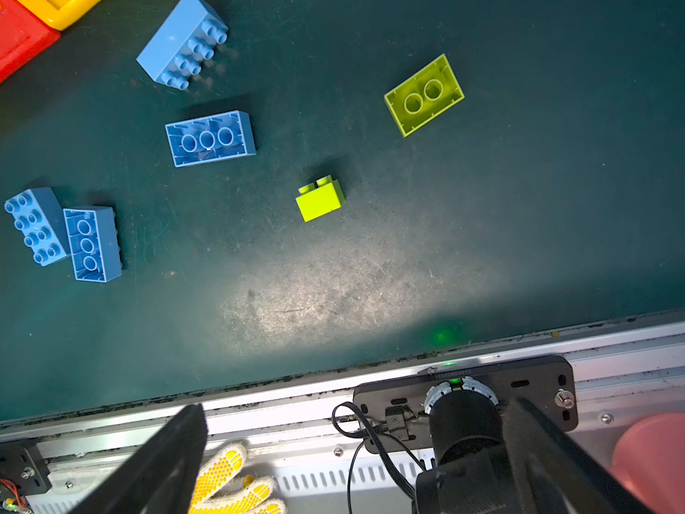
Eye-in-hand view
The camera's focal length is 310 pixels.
If your gaze crosses the photo side to side and lands on the upturned green brick @ (425, 94) earlier than the small green brick @ (320, 199), which edge is it heading toward, right or left? -> left
Turned a quarter turn counterclockwise, would the small green brick @ (320, 199) sit above the upturned green brick @ (425, 94) in the picture? -> no
